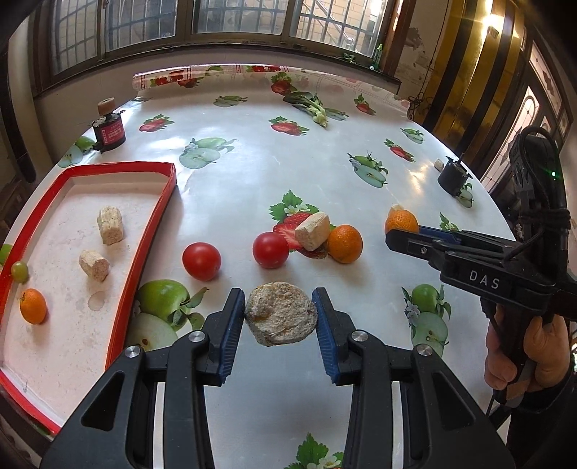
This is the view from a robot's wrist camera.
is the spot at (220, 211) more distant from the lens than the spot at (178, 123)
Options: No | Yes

No

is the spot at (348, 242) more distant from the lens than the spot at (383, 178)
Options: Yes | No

No

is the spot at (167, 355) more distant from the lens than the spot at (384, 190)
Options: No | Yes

No

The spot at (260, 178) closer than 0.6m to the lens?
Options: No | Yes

Yes

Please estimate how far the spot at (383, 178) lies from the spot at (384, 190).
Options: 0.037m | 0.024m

0.037m

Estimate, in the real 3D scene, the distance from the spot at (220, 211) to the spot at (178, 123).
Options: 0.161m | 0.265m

0.265m

